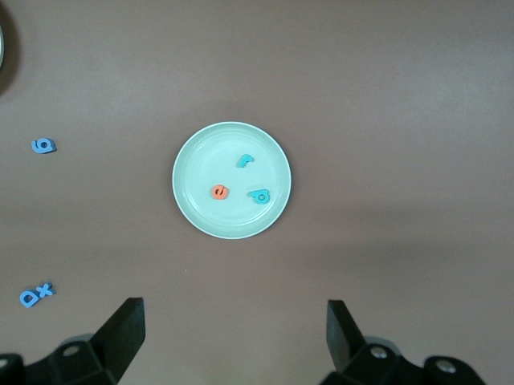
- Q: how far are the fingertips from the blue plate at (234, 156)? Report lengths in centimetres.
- 39.1cm.
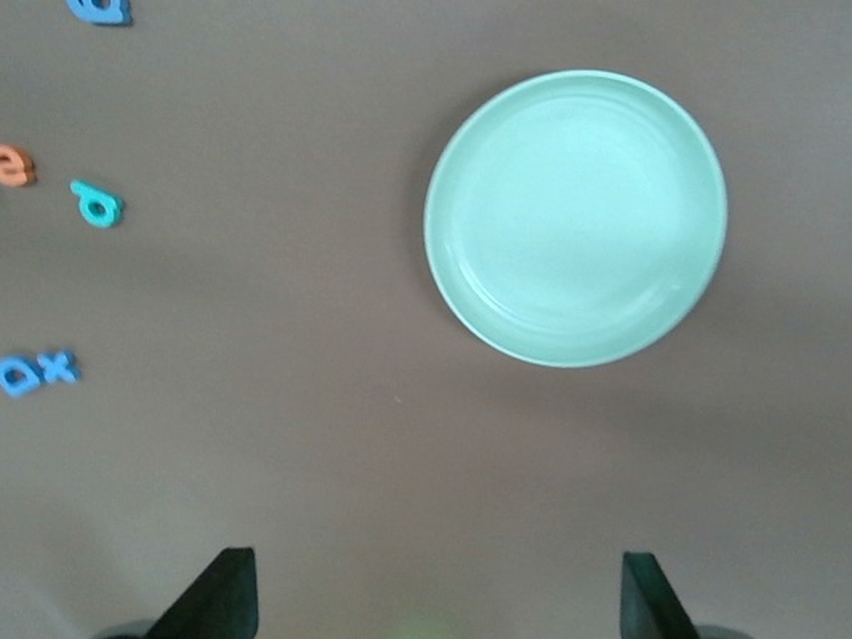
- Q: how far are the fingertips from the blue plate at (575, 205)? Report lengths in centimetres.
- 31.2cm.
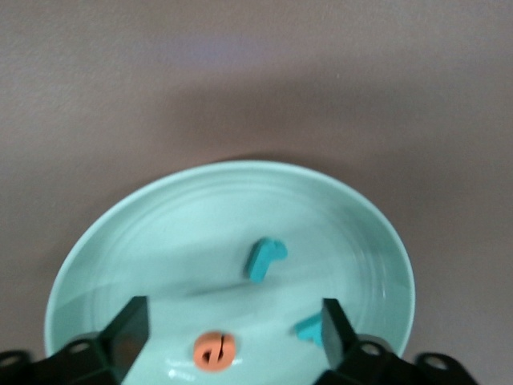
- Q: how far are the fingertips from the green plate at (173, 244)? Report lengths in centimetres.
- 4.8cm.
